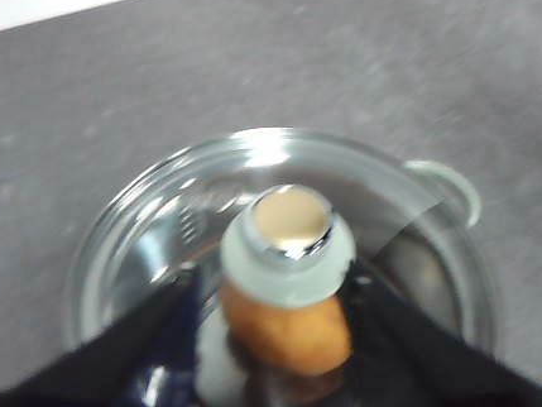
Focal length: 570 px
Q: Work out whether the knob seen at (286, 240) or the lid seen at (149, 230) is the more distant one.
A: The lid
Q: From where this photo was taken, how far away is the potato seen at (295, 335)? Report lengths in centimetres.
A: 32.2 cm
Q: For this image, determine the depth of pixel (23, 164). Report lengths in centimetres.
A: 57.1 cm
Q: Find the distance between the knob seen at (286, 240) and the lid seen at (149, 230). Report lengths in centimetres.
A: 12.1 cm
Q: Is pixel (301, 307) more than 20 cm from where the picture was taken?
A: Yes
